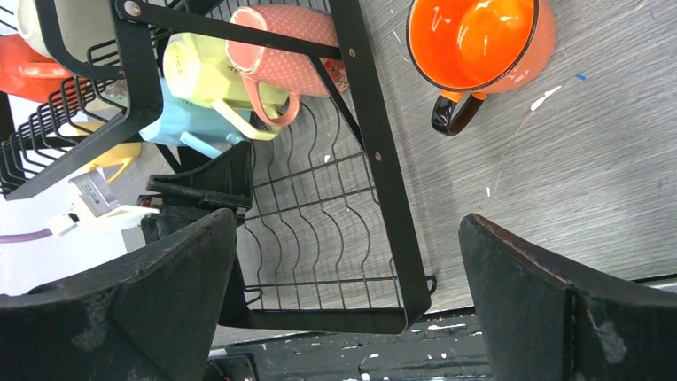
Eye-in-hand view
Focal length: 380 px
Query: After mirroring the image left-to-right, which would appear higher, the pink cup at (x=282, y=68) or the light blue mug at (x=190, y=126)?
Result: the pink cup
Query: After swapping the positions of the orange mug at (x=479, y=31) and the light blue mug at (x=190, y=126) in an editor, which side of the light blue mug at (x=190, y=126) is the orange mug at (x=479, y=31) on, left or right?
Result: left
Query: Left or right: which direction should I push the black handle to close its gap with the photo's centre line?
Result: left
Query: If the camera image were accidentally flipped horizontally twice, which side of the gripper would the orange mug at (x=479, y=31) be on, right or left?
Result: right
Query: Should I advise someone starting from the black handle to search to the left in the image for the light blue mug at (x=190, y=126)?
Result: yes
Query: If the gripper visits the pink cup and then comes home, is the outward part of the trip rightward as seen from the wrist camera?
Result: no
